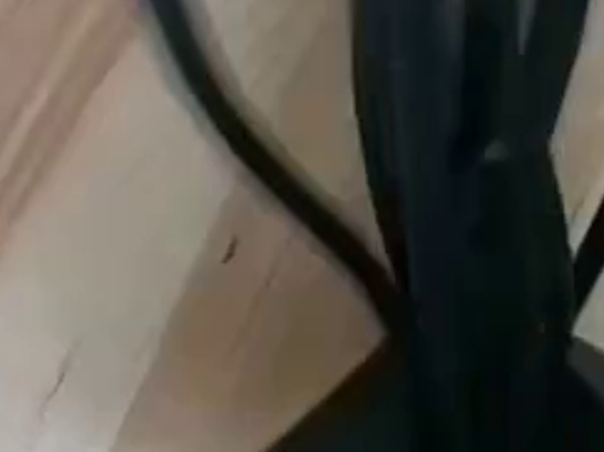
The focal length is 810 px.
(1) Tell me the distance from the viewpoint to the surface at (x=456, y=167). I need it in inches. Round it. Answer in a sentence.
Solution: It's 3 inches away.
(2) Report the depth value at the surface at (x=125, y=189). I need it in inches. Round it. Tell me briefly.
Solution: 4 inches or so.
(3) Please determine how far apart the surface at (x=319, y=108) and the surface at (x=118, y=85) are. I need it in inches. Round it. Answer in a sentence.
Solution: The distance is about 1 inch.
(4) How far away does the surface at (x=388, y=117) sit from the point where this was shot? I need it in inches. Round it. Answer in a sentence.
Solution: It's 3 inches away.
